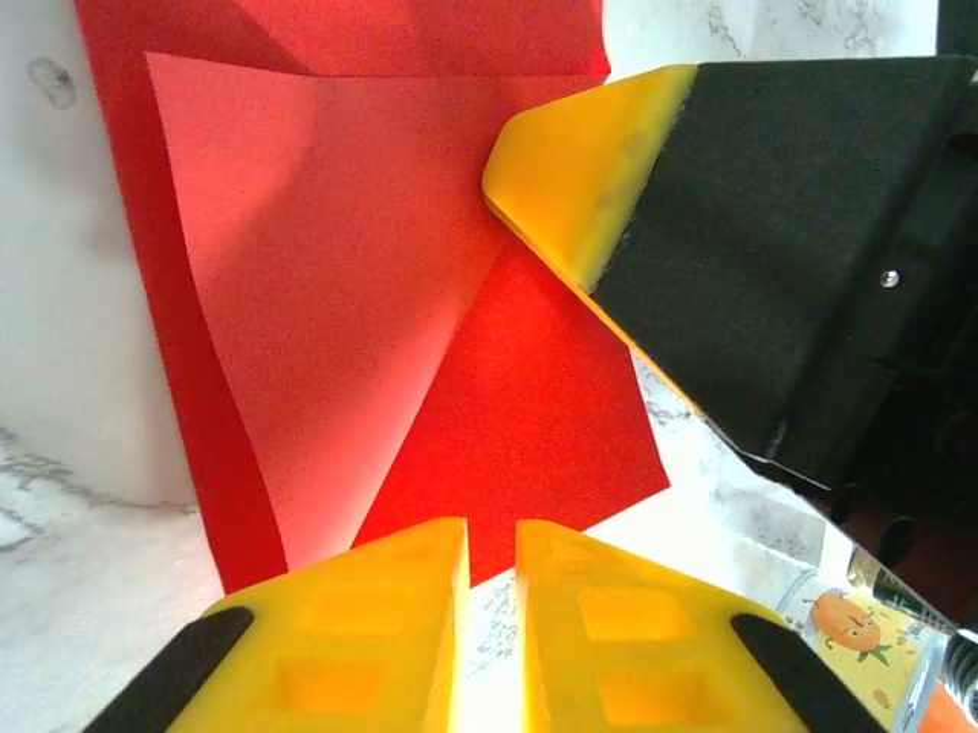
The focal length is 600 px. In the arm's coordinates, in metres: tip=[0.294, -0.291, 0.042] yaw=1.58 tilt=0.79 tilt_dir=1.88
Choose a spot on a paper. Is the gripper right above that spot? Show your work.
Paper: pixel (350, 292)
Going straight down, the gripper lands at: (393, 486)
Gap right in the image ~ -0.007 m
Gap up in the image ~ 0.038 m
Image right, in the arm's axes = (cos(yaw), sin(yaw)) = (cos(1.58), sin(1.58)) = (-0.009, 1.000)
Image up, in the arm's axes = (-sin(yaw), cos(yaw)) = (-1.000, -0.009)
Move = gap right * image right + gap up * image up = -0.007 * (-0.009, 1.000) + 0.038 * (-1.000, -0.009) = (-0.038, -0.007) m
Target = tip + move = (0.294, -0.291) + (-0.038, -0.007) = (0.256, -0.298) m
Distance to move = sqrt((-0.038)**2 + (-0.007)**2) = 0.039 m
Lined up (within 0.02 m)? 0.039 >= 0.02, so no
